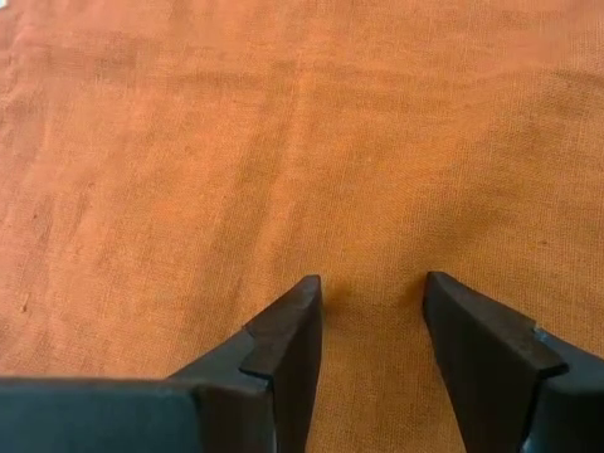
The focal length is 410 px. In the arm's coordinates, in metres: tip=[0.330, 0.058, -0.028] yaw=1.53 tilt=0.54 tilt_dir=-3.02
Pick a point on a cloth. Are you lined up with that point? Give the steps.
Cloth: pixel (223, 149)
Spot straight below the gripper: (377, 301)
Offset right in the picture ~ -0.051 m
Offset up in the picture ~ 0.050 m
Picture right, in the arm's axes = (cos(yaw), sin(yaw)) = (cos(1.53), sin(1.53)) = (0.041, 0.999)
Picture up, in the arm's axes = (-sin(yaw), cos(yaw)) = (-0.999, 0.041)
Move = offset right * picture right + offset up * picture up = -0.051 * (0.041, 0.999) + 0.050 * (-0.999, 0.041) = (-0.052, -0.049) m
Goal = tip + move = (0.330, 0.058) + (-0.052, -0.049) = (0.278, 0.009) m
Distance to move = sqrt((-0.052)**2 + (-0.049)**2) = 0.071 m
Lined up (within 0.02 m)? 0.071 >= 0.02, so no
